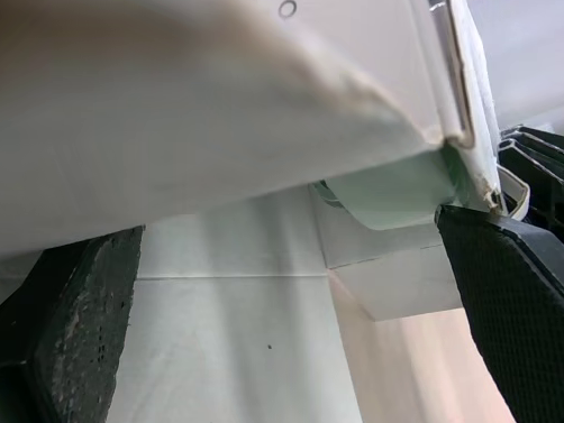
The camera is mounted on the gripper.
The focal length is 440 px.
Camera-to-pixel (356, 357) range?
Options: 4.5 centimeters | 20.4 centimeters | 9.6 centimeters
20.4 centimeters

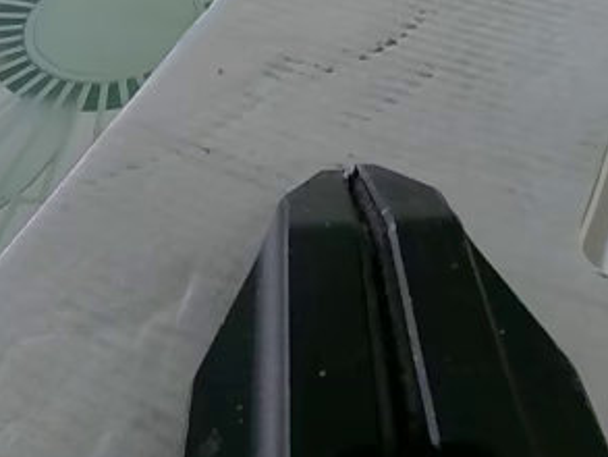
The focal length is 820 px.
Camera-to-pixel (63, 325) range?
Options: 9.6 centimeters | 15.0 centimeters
9.6 centimeters

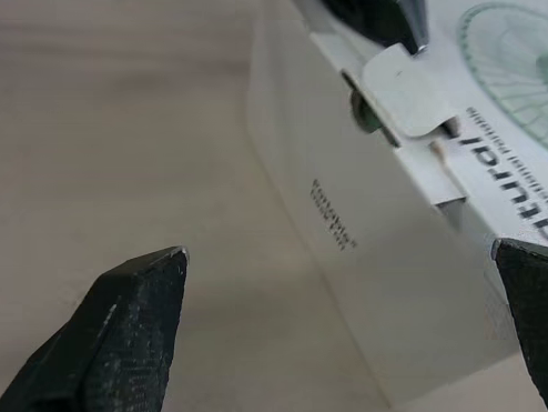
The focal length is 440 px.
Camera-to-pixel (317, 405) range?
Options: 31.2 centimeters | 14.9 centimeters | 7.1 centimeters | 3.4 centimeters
14.9 centimeters

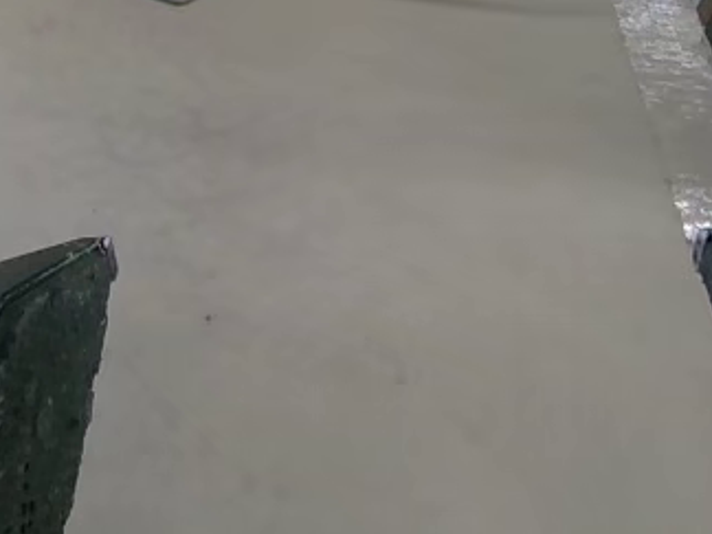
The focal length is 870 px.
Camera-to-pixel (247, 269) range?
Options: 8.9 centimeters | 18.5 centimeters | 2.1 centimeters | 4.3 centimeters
18.5 centimeters

